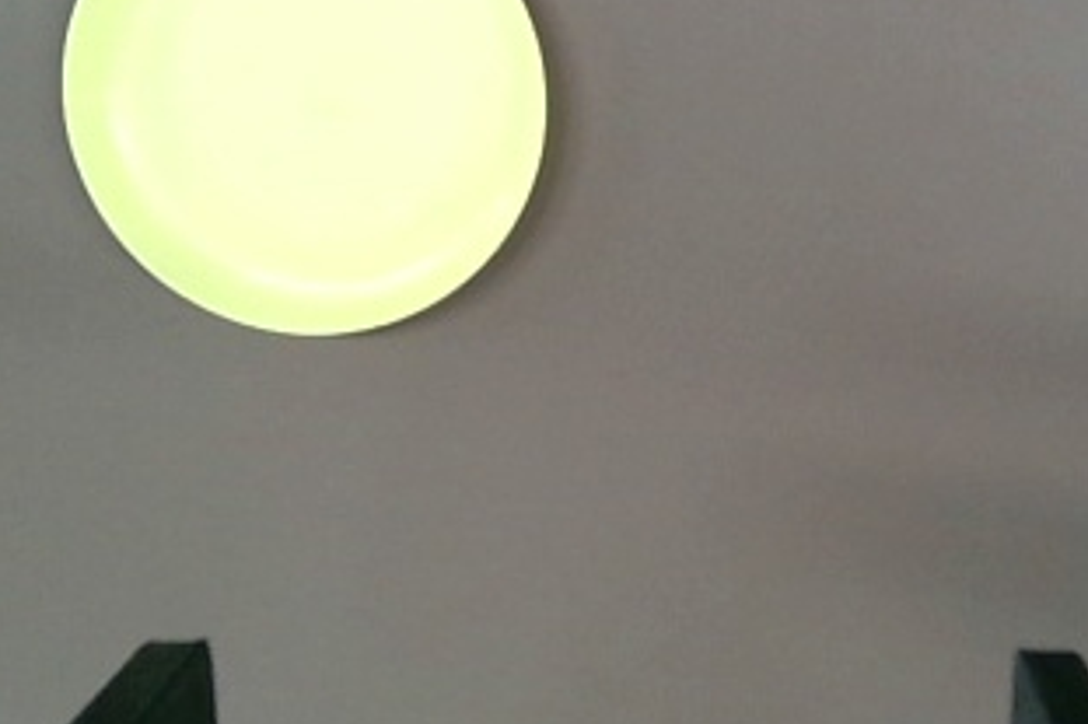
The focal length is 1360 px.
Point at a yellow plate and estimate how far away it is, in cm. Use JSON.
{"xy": [302, 47], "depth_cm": 52.2}
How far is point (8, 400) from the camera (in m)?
0.55
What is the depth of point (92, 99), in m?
0.52
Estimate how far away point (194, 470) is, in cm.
55.0
